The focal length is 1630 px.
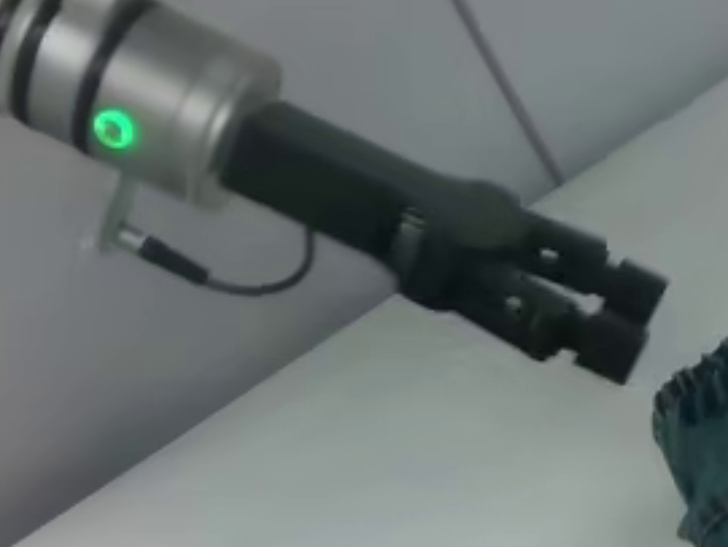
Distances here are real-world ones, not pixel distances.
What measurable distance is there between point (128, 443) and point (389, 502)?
24.4 cm

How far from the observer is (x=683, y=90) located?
87.6cm

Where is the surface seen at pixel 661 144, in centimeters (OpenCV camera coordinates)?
(15.5, -6.7, 84.4)

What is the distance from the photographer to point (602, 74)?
2.834ft

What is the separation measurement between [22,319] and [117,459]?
9.4cm

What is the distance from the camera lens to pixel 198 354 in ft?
2.809

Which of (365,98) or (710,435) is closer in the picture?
(710,435)

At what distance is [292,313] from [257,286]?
0.026 metres

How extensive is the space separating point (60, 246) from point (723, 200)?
32.4 cm

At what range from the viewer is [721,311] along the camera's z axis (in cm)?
65.1

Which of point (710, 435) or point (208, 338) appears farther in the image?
point (208, 338)

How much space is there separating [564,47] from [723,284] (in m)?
0.223

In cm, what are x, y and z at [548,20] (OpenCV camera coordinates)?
(9.5, -13.1, 84.5)

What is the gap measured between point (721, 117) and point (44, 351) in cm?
36.4

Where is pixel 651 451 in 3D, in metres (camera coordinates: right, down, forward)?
(0.105, 0.065, 0.588)

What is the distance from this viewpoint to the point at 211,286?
0.839 metres

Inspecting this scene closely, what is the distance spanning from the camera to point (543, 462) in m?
0.623

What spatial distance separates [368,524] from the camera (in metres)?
0.657

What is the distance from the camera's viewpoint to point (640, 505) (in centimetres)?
56.0

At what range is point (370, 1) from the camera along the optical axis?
2.672 ft
